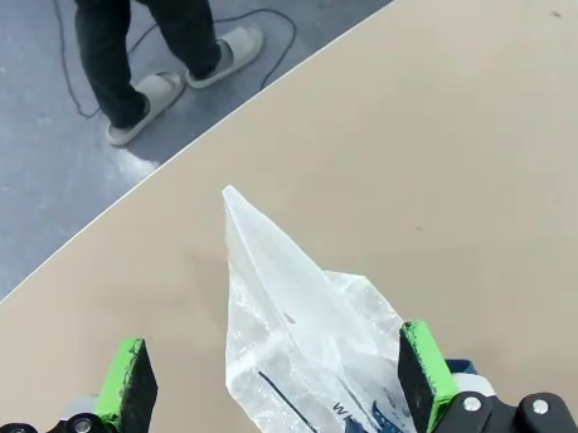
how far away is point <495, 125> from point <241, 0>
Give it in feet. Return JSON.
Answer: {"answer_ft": 4.1}
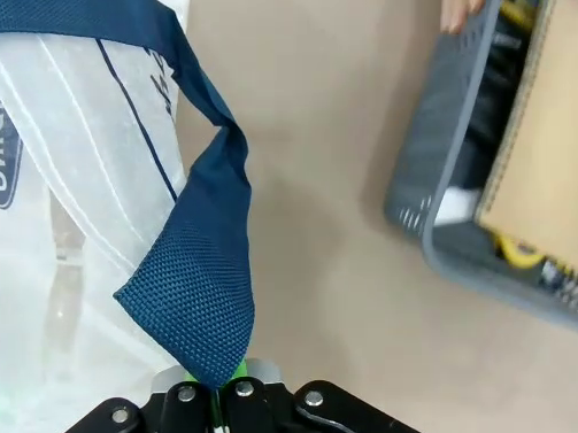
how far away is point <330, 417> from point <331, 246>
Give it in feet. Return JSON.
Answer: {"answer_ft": 0.8}
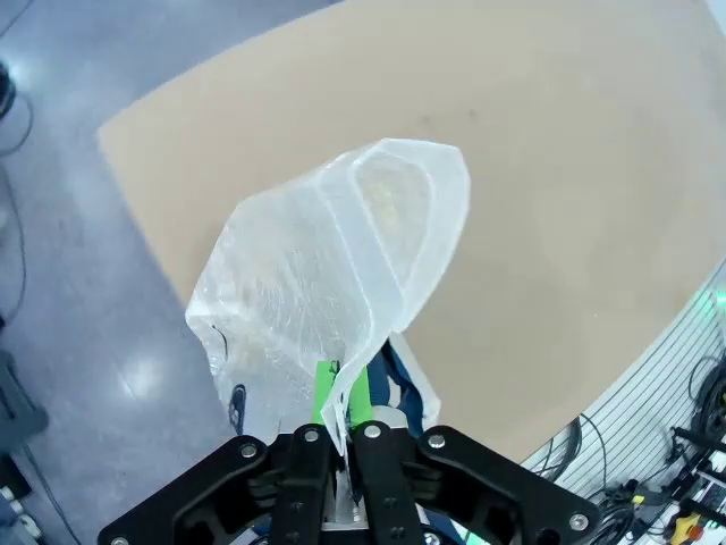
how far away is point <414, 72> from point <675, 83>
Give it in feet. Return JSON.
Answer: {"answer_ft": 1.6}
